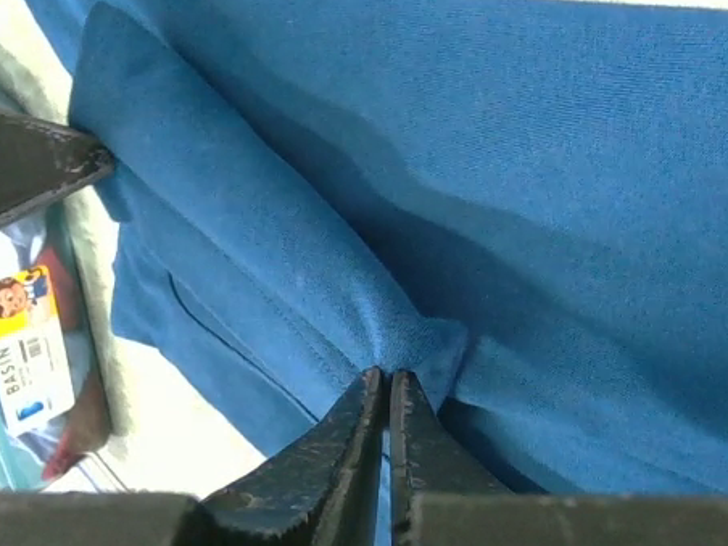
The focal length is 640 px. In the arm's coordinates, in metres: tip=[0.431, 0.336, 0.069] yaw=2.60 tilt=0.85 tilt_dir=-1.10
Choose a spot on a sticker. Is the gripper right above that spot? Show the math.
Sticker: pixel (23, 355)
Going straight down, the gripper lands at: (493, 324)
Offset right in the picture ≈ -0.350 m
Offset up in the picture ≈ -0.137 m
Picture right, in the arm's axes = (cos(yaw), sin(yaw)) = (cos(2.60), sin(2.60)) = (-0.857, 0.516)
Picture up, in the arm's axes = (-sin(yaw), cos(yaw)) = (-0.516, -0.857)
Move = offset right × picture right + offset up × picture up = -0.350 × (-0.857, 0.516) + (-0.137) × (-0.516, -0.857) = (0.371, -0.063) m
New position = tip + move = (0.431, 0.336) + (0.371, -0.063) = (0.802, 0.273) m
Distance to move = √(0.371² + (-0.063)²) = 0.376 m
Lined up (within 0.02 m)? 0.376 ≥ 0.02, so no
